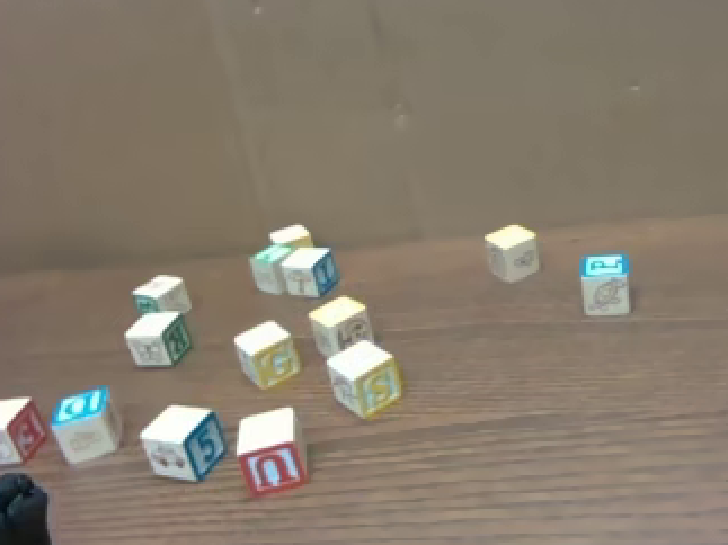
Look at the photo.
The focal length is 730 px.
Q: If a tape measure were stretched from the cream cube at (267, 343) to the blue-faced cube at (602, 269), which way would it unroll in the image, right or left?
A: Right.
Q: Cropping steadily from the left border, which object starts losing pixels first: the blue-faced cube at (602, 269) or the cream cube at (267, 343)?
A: The cream cube.
